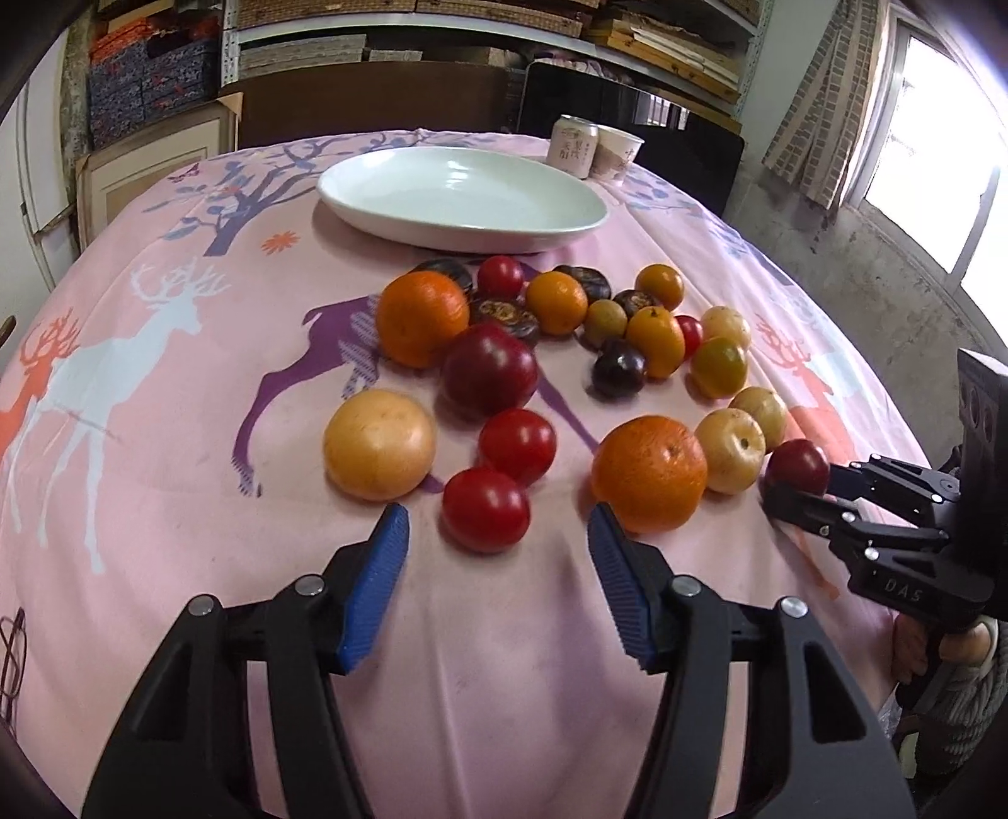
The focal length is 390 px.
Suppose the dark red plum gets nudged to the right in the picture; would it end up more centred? no
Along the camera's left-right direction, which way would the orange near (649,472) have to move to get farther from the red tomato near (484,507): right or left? right
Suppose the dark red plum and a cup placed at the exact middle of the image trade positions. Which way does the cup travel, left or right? right
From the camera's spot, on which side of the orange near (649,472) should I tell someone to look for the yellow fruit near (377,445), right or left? left
